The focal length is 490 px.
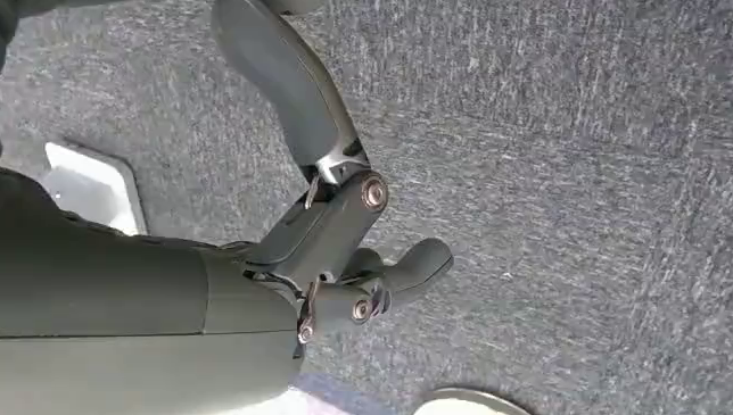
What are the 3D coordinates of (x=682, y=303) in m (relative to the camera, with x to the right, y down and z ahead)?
(0.418, 0.126, 0.663)

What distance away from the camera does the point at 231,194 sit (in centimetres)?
99.4

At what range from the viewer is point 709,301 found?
2.117 feet

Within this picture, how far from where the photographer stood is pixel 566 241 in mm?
694

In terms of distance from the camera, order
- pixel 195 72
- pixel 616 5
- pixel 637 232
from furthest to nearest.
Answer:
1. pixel 195 72
2. pixel 637 232
3. pixel 616 5

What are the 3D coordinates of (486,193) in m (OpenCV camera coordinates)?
(0.172, -0.020, 0.713)

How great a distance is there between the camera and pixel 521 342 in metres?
0.824

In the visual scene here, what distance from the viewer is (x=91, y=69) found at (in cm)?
98.4

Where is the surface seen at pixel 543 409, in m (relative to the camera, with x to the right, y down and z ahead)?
(0.310, 0.355, 0.879)

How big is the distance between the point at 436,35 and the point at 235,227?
0.616 metres

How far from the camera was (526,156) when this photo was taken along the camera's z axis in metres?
0.657

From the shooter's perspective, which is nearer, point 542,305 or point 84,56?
point 542,305

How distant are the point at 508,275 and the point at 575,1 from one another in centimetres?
40.4

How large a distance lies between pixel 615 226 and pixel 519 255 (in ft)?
0.461

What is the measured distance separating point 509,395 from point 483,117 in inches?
20.78

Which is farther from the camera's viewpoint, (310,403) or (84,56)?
(310,403)

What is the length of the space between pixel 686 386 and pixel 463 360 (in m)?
0.339

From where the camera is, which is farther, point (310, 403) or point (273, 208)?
point (310, 403)

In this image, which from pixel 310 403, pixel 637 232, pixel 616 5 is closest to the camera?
pixel 616 5

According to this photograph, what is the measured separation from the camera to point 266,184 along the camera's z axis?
0.931 metres

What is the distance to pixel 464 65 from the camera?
24.88 inches

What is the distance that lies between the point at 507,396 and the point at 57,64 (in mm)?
1132

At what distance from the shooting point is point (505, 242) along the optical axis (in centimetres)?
74.0
